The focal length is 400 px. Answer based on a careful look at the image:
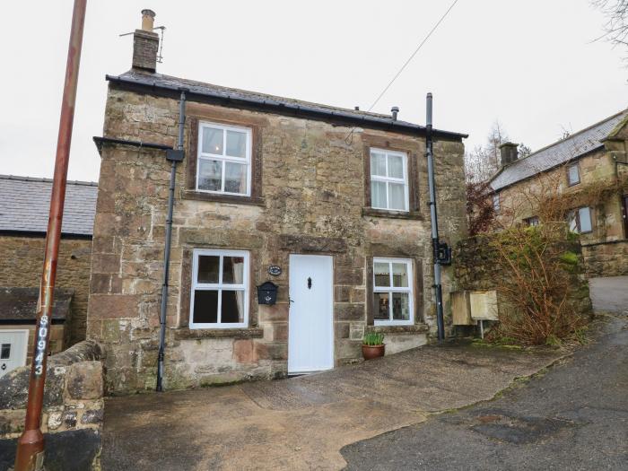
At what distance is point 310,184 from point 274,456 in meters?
5.48

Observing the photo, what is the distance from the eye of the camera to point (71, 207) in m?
12.8

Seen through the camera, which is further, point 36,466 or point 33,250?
point 33,250

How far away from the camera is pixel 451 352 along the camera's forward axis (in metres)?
7.55

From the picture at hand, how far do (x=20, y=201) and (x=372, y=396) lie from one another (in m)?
12.4

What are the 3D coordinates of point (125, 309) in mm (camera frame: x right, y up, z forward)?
(-3142, -1239, 6645)

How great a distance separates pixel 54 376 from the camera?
11.1 ft

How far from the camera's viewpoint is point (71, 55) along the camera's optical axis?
11.6ft

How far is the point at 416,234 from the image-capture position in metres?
8.89

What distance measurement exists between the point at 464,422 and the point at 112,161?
6627 millimetres

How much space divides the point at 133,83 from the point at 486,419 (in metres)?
7.51

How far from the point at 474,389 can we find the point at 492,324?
2988 millimetres

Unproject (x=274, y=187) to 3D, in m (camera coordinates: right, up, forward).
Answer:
(-0.79, 0.94, 7.90)

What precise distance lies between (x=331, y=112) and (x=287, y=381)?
5.47 metres

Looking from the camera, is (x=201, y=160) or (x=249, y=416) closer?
(x=249, y=416)

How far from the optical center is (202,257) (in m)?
7.30

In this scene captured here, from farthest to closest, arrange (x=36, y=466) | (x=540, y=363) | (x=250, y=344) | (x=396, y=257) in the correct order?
(x=396, y=257), (x=250, y=344), (x=540, y=363), (x=36, y=466)

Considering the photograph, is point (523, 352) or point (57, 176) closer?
point (57, 176)

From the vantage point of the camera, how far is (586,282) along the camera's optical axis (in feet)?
25.9

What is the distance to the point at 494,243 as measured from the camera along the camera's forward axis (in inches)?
313

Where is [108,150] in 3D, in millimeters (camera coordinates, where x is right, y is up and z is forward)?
(-3575, 1480, 6934)

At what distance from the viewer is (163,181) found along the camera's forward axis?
7.21 m

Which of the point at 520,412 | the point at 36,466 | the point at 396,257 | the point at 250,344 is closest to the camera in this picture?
the point at 36,466
